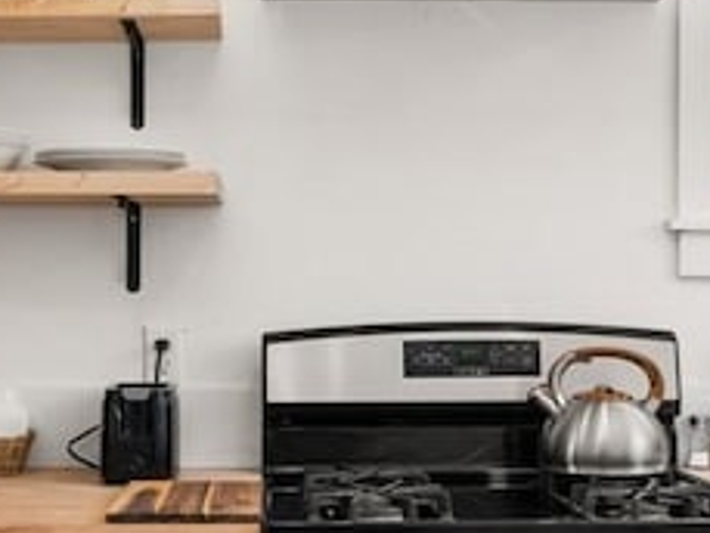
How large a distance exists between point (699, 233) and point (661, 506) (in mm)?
765

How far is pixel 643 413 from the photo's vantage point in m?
2.50

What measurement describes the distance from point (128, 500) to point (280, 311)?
62 cm

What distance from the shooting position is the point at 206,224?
9.30 feet

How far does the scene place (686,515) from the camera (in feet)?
7.16

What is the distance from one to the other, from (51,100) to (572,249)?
106 centimetres

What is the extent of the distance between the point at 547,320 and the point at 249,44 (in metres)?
0.80

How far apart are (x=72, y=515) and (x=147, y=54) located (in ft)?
3.38

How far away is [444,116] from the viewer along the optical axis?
2871mm

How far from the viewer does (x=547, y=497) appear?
2459 mm

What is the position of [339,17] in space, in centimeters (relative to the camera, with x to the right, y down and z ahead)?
(-3, -49, 286)

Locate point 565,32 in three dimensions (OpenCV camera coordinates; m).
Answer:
(0.41, -0.46, 2.89)

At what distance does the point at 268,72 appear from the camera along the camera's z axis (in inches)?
112

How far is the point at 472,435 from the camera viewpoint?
2.74m

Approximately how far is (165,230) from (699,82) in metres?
1.08

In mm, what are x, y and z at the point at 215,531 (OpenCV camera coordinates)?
(-207, 392, 2117)

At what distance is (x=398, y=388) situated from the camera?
108 inches

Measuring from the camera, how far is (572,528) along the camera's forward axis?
2.10 meters
